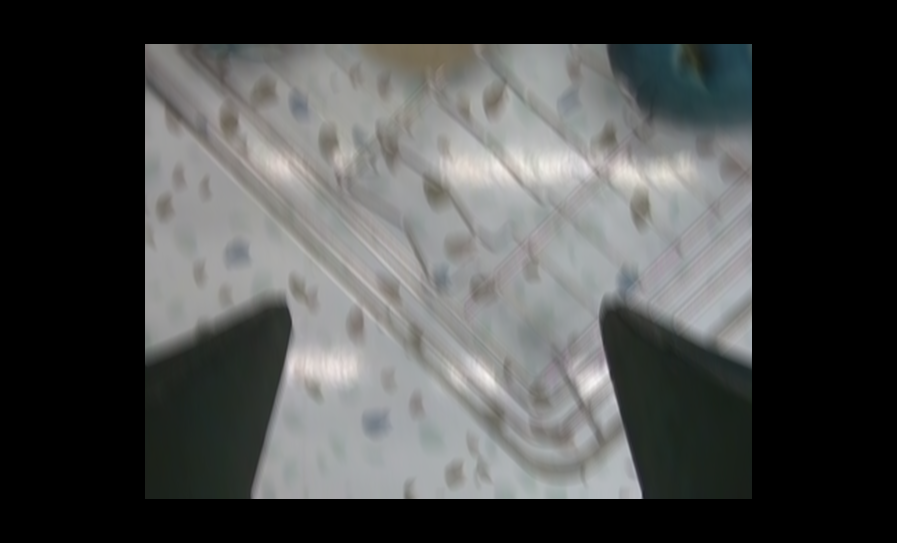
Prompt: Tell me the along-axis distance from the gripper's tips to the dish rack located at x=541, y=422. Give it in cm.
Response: 5 centimetres

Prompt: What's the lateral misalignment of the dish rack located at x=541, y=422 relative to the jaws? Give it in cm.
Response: 6 centimetres to the right

